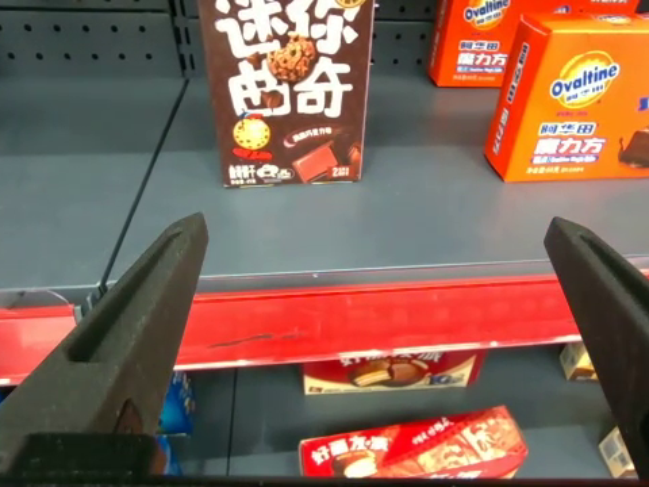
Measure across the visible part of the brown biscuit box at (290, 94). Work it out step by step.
Actual size: about 9.5 cm
Edges: (211, 94), (367, 94)
Apparent size = 367 - 211 = 156 px
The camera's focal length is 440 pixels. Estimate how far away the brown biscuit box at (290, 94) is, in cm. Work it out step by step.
Depth = focal length * actual size / apparent size = 440 * 9.5 / 156 = 26.8 cm
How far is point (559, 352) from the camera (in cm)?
71.4
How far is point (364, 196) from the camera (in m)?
0.29
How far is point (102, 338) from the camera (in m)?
0.08
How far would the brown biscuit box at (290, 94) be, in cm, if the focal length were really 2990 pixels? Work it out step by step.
Depth = focal length * actual size / apparent size = 2990 * 9.5 / 156 = 182.1 cm
